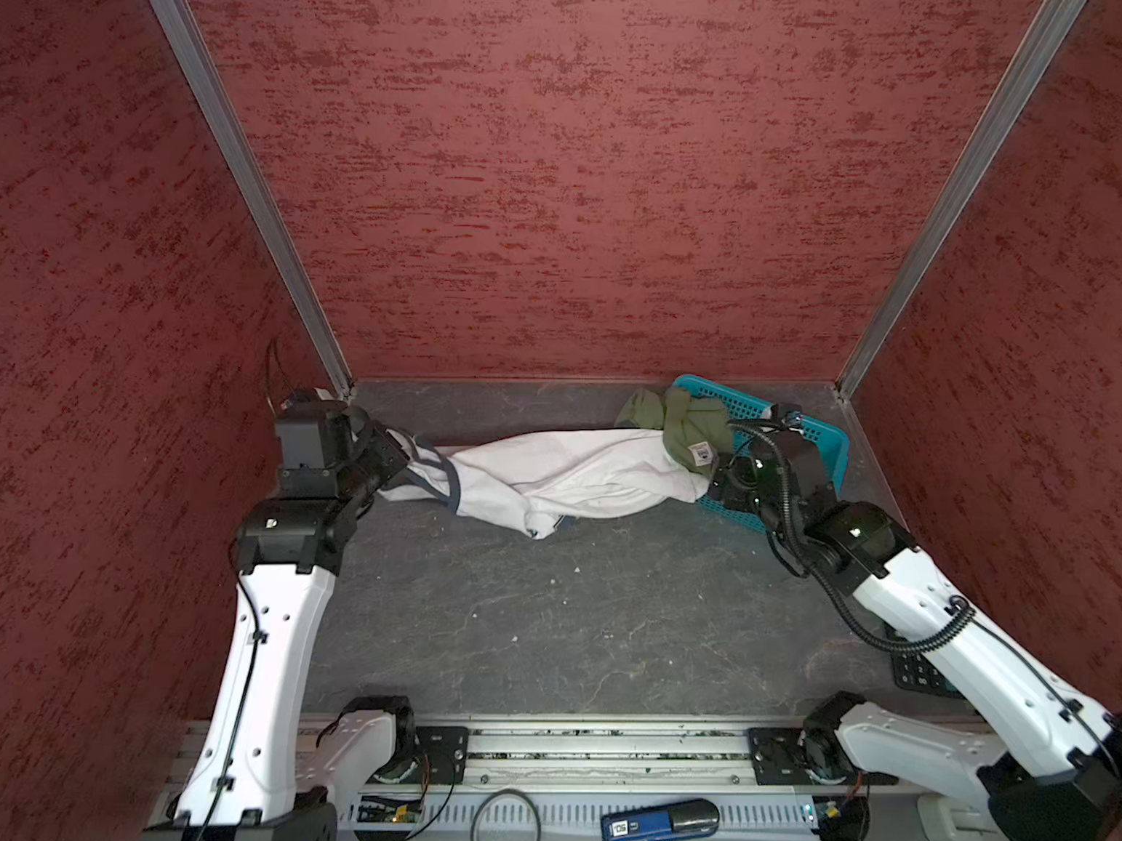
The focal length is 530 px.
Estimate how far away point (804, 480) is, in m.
0.53
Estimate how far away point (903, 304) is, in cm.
107.6
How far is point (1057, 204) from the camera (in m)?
0.74
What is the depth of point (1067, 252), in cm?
72.2
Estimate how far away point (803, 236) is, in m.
0.98
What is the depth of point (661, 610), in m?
0.89
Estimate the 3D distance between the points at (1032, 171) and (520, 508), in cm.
92.0
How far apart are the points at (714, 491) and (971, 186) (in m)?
0.72
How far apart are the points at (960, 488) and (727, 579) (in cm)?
43.2
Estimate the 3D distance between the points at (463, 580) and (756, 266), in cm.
80.9
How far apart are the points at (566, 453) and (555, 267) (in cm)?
36.8
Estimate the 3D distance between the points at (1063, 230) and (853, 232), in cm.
32.3
